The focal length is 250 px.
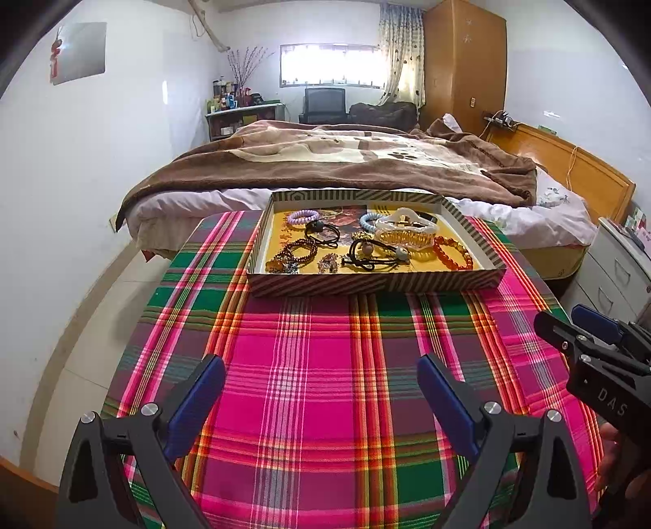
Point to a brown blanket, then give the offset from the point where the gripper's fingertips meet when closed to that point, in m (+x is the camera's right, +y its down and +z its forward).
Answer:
(346, 163), offset (0.084, -0.470, 0.688)

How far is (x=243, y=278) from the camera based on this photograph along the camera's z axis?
11.82 inches

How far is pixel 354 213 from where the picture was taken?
0.421 meters

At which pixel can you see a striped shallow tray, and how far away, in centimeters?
(366, 283), 26.4 centimeters

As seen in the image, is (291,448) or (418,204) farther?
(418,204)

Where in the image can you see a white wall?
(61, 204)

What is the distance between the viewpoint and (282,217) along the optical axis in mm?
412

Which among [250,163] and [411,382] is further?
[250,163]

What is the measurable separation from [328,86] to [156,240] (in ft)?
8.282

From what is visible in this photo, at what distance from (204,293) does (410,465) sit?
279mm

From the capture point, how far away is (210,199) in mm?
589

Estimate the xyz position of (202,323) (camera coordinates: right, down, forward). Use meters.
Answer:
(-0.130, 0.042, 0.245)

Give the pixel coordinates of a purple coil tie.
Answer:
[302,217]

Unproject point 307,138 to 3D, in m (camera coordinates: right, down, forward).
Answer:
(-0.073, -0.704, 1.059)

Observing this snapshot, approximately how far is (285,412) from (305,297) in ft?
0.427

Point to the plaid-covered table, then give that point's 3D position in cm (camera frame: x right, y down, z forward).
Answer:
(317,387), at (-0.4, 8.6, 19.8)

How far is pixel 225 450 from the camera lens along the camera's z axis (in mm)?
151

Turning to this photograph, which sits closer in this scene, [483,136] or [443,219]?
[443,219]

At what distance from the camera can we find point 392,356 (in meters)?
0.220

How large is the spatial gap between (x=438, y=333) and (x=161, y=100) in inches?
83.57

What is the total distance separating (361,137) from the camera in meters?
1.326

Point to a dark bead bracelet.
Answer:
(299, 250)

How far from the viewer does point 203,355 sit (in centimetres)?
21.7
